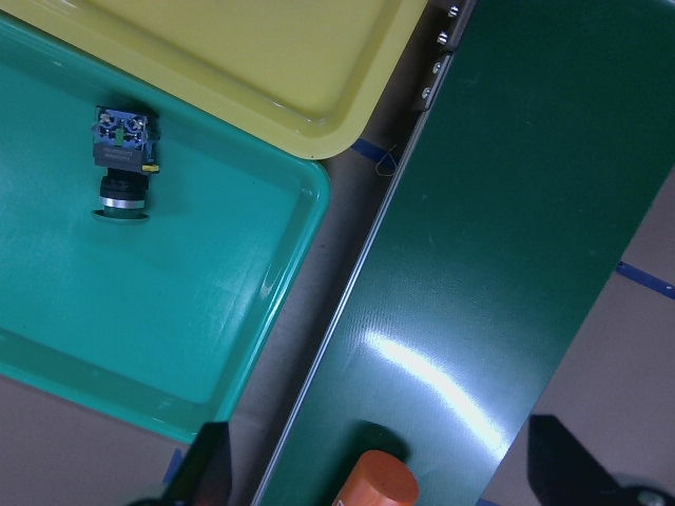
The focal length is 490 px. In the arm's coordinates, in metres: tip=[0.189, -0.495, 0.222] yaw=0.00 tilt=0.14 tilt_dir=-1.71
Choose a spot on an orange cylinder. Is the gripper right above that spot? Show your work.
Orange cylinder: pixel (381, 480)
Where the gripper would land: (363, 288)
Gap right in the image: about 0.011 m
Gap up in the image: about -0.126 m
Image right, in the arm's axes = (cos(yaw), sin(yaw)) = (cos(0.00), sin(0.00)) = (1.000, 0.000)
Image up, in the arm's axes = (-sin(yaw), cos(yaw)) = (0.000, 1.000)
Move = gap right * image right + gap up * image up = 0.011 * (1.000, 0.000) + (-0.126) * (0.000, 1.000) = (0.011, -0.126) m
New position = tip + move = (0.189, -0.495) + (0.011, -0.126) = (0.200, -0.621) m
Distance to move = sqrt(0.011^2 + (-0.126)^2) = 0.126 m
Lined up (within 0.02 m)? 0.126 >= 0.02, so no
